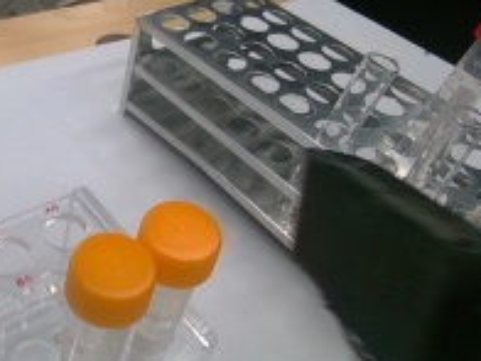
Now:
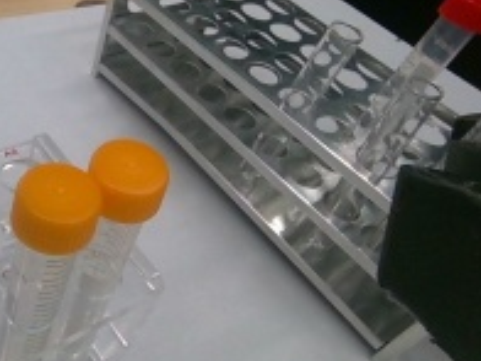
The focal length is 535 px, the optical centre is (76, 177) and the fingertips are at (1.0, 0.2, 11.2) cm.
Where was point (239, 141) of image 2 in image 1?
[276, 174]
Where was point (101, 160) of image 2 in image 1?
[151, 224]
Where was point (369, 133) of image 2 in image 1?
[414, 162]
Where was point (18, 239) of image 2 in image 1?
[71, 310]
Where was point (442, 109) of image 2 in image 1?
out of view
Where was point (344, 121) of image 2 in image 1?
[385, 150]
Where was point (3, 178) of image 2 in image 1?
[45, 235]
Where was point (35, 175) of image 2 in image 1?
[87, 247]
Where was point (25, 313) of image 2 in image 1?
out of view
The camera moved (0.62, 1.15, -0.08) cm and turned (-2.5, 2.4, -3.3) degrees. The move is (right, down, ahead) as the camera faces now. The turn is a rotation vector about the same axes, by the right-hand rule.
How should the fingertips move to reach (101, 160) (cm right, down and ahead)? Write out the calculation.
Match in image 1: (151, 224)
Lens distortion: small
Without the rotation = (151, 224) rotated by (2.5, -2.4, 3.3) degrees = (126, 204)
Shift in y = 204 - 160 = 44 px
Pixels from centre = 204 - 177 = 27 px
Depth = (focal length * move down - pixels from centre * move ahead) / shift = (535 * 1.15 - 27 * (-0.08)) / 44 = (615.25 - (-2.16)) / 44 = 617.41 / 44 = 14.0 cm
Right of the camera = (x - centre x) * depth / focal length = (101 - 76) * 14.0 / 535 = 0.7 cm
Down from the camera = (y - centre y) * depth / focal length = (160 - 177) * 14.0 / 535 = -0.4 cm
From the fingertips = (right, down, depth) - fingertips = (0.7, -0.4, 14.0) - (1.0, 0.2, 11.2) = (-0.3, -0.6, 2.8) cm
Would the fingertips close on that exact spot? no
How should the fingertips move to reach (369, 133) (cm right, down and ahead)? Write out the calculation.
Match in image 1: (414, 162)
Lens distortion: small
Without the rotation = (414, 162) rotated by (2.5, -2.4, 3.3) degrees = (385, 158)
Shift in y = 158 - 133 = 25 px
Pixels from centre = 158 - 177 = -19 px
Depth = (focal length * move down - pixels from centre * move ahead) / shift = (535 * 1.15 - (-19) * (-0.08)) / 25 = (615.25 - 1.52) / 25 = 613.73 / 25 = 24.5 cm
Right of the camera = (x - centre x) * depth / focal length = (369 - 76) * 24.5 / 535 = 13.4 cm
Down from the camera = (y - centre y) * depth / focal length = (133 - 177) * 24.5 / 535 = -2.0 cm
From the fingertips = (right, down, depth) - fingertips = (13.4, -2.0, 24.5) - (1.0, 0.2, 11.2) = (12.4, -2.2, 13.3) cm
Would the fingertips close on that exact spot? no
